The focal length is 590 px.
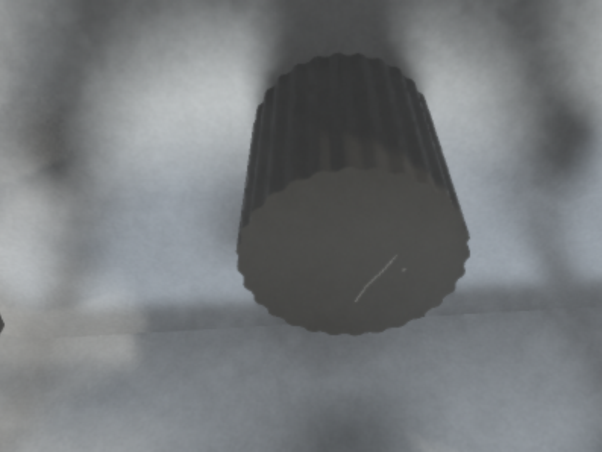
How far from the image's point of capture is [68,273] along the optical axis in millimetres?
103

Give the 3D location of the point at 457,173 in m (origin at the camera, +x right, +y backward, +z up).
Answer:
(0.024, -0.088, 0.008)

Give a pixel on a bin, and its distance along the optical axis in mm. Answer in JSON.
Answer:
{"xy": [143, 172], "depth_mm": 89}

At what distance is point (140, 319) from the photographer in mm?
111

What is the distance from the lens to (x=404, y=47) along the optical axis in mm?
75

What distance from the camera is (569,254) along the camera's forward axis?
9.9cm

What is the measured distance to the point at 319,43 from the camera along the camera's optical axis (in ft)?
0.246

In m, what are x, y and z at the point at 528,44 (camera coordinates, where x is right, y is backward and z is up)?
(0.030, -0.075, 0.024)

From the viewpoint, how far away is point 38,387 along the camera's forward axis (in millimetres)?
107

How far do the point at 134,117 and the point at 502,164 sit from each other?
0.178 feet

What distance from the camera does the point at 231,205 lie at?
93 millimetres

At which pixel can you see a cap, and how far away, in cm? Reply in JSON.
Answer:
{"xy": [349, 200], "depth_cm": 5.9}

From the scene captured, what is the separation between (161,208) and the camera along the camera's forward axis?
9.3 centimetres
